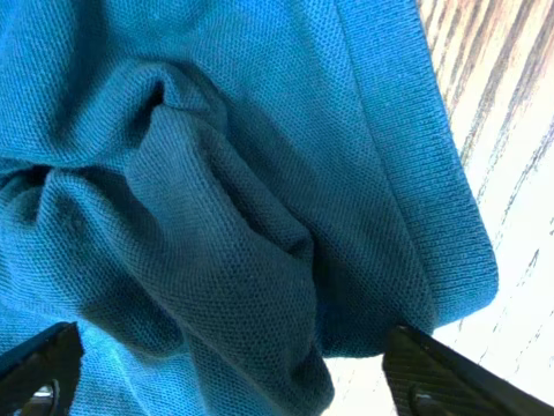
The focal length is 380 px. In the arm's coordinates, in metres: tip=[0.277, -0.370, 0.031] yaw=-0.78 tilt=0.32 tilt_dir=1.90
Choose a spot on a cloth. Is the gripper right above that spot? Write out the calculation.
Cloth: at (164, 173)
Spot straight below the gripper: (231, 343)
Offset right in the image ≈ -0.020 m
Offset up in the image ≈ 0.040 m
Image right, in the arm's axes = (cos(yaw), sin(yaw)) = (cos(-0.78), sin(-0.78)) = (0.711, -0.703)
Image up, in the arm's axes = (-sin(yaw), cos(yaw)) = (0.703, 0.711)
Move = offset right × image right + offset up × image up = -0.020 × (0.711, -0.703) + 0.040 × (0.703, 0.711) = (0.014, 0.042) m
Goal = tip + move = (0.277, -0.370) + (0.014, 0.042) = (0.291, -0.328) m
Length of the move = √(0.014² + 0.042²) = 0.044 m
Lined up (within 0.02 m)? 0.044 ≥ 0.02, so no
